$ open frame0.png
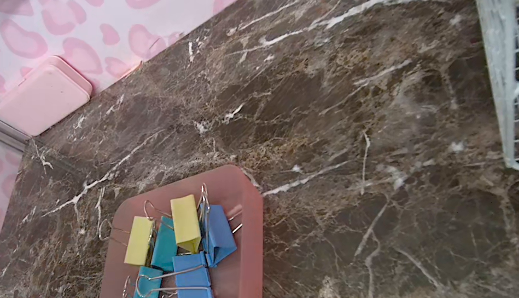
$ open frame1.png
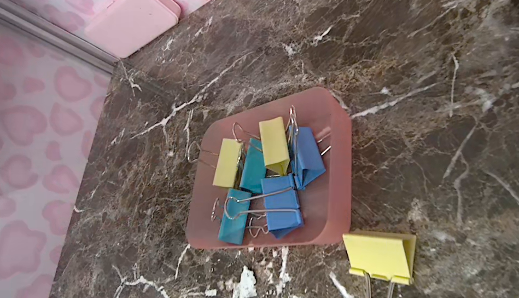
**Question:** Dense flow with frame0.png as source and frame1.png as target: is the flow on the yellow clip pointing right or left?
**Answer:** right

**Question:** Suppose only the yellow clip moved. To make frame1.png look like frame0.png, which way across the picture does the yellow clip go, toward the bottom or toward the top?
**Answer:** toward the bottom

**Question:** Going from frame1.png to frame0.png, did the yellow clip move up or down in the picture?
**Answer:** down

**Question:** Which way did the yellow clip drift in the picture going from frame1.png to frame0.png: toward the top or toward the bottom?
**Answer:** toward the bottom

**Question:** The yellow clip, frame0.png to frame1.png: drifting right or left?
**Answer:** right

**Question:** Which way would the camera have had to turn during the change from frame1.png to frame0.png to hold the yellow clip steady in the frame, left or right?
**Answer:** left

